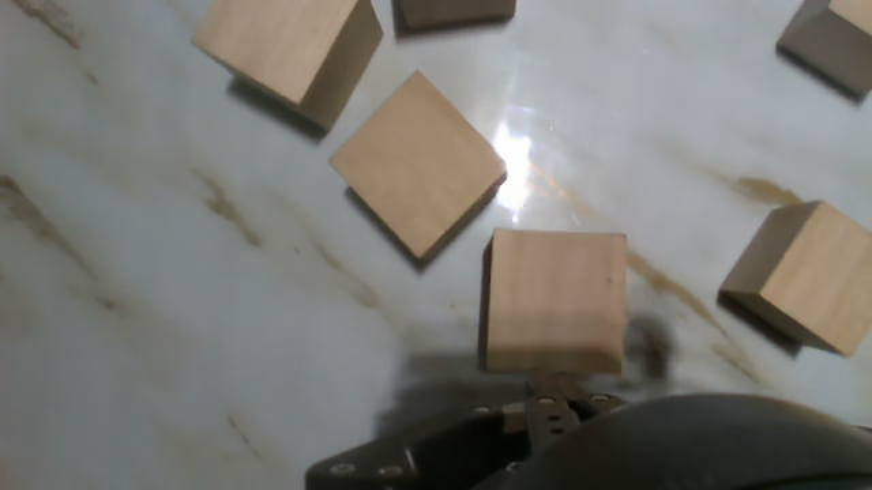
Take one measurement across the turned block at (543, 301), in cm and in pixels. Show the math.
True span ≈ 5.8 cm
Edge pixels: (490, 299), (625, 305)
Span in the image = √((625 − 490)² + (305 − 299)²) = 135 px
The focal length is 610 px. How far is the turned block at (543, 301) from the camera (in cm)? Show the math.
Depth = focal length × true span / span in the image = 610 × 5.8 / 135 = 26.2 cm
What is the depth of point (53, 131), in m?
0.342
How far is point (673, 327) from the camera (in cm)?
32.3
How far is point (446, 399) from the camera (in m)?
0.328
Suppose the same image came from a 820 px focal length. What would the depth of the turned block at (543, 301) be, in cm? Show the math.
Depth = focal length × true span / span in the image = 820 × 5.8 / 135 = 35.2 cm
